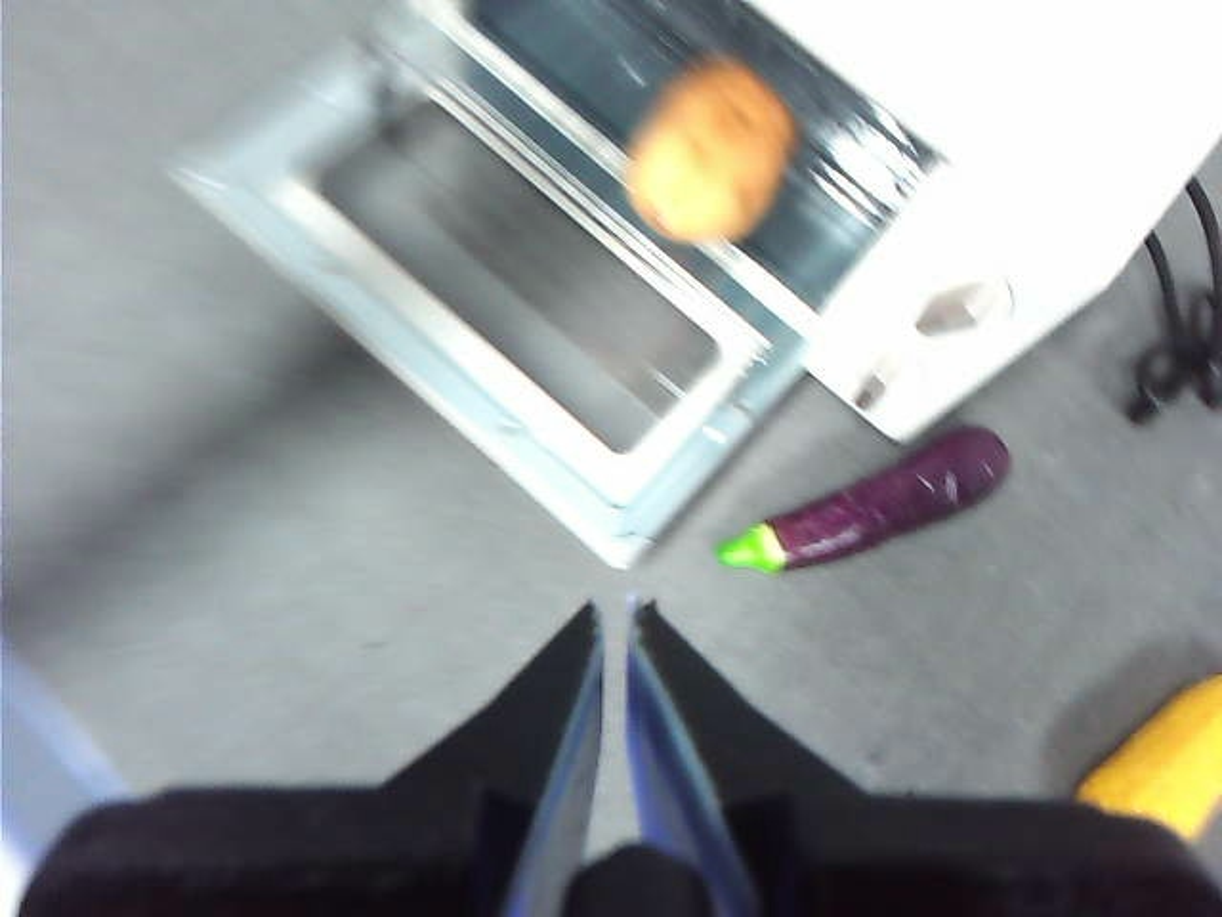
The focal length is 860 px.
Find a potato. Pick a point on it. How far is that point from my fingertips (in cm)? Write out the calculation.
Where the fingertips would meet: at (626, 621), depth ≈ 13.4 cm
Potato: at (711, 151), depth ≈ 37.6 cm
Forward = object depth - fingertip depth = 37.6 - 13.4 = 24.2 cm
Right of the fingertips ≈ 3.7 cm
Down from the fingertips ≈ -15.8 cm
Distance = sqrt(forward^2 + right^2 + down^2) = sqrt(24.2^2 + 3.7^2 + (-15.8)^2) = 29.1 cm
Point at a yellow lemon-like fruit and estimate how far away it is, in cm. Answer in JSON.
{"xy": [1165, 774], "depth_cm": 41.1}
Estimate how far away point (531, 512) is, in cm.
45.6
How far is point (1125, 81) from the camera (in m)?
0.32
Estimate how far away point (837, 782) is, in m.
0.08
